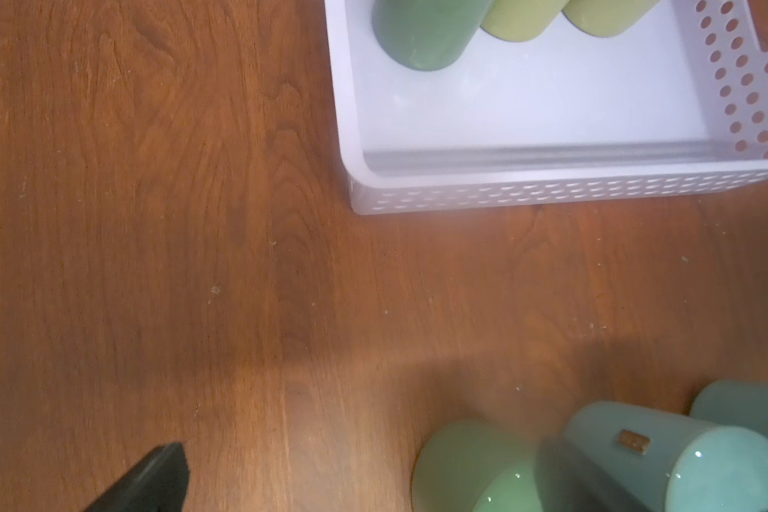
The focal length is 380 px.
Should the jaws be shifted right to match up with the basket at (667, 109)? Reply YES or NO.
YES
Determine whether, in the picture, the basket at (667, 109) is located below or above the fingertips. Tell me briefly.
In the picture, the basket at (667, 109) is above the fingertips.
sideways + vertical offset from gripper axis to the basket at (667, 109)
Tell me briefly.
You'd move 26 cm right and 3 cm up.
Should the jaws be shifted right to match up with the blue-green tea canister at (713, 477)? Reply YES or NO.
YES
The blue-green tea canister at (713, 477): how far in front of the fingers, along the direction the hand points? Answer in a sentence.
Projected onto the approach axis, the distance from the fingertips to the blue-green tea canister at (713, 477) comes to 5 cm.
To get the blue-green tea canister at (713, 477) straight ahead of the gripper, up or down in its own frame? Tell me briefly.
It's down.
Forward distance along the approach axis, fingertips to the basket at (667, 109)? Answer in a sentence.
In the gripper's forward direction, the gap from the tips to the basket at (667, 109) measures 27 cm.
